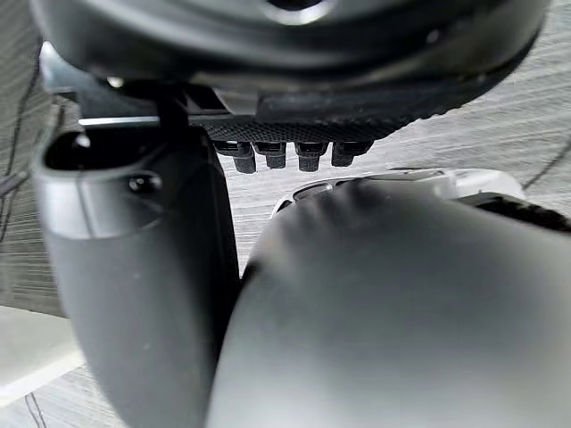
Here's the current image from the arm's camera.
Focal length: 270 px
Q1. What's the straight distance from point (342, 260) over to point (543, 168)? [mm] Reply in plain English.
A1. 626 millimeters

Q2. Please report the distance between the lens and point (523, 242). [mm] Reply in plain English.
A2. Maybe 80 millimeters.

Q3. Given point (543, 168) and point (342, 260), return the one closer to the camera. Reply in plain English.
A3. Closer: point (342, 260)

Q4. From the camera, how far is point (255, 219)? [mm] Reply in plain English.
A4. Close to 770 millimeters.

